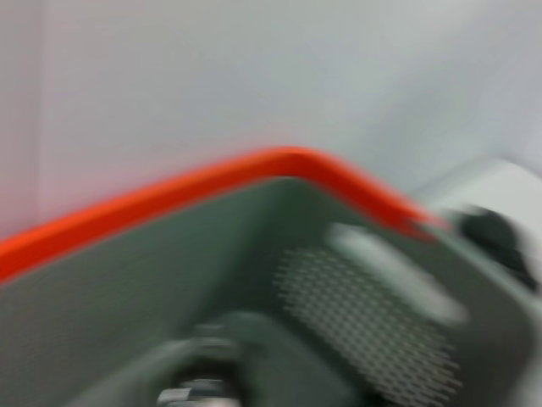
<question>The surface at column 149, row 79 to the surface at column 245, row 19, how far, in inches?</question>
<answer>2.8 inches</answer>
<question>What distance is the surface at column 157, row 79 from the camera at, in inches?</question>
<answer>Depth: 12.1 inches.</answer>
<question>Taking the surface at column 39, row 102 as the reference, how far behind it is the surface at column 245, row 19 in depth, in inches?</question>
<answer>Around 2.2 inches deeper.</answer>
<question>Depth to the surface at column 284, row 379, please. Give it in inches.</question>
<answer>Approximately 18.3 inches.</answer>
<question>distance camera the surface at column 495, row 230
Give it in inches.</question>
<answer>The surface at column 495, row 230 sits about 19.9 inches away.</answer>
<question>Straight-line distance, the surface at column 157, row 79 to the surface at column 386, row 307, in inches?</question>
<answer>roughly 9.6 inches</answer>
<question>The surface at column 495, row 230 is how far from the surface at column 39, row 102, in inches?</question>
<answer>Straight line: 16.7 inches.</answer>
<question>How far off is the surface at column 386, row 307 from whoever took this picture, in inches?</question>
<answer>I'd say 16.1 inches.</answer>
